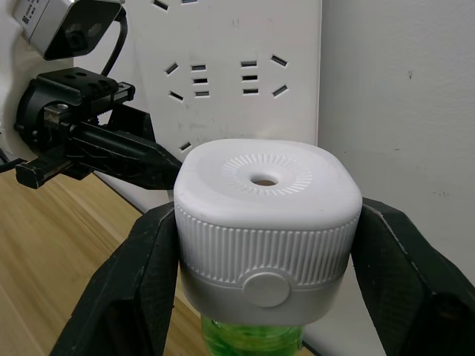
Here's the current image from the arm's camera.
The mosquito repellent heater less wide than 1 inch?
Nope
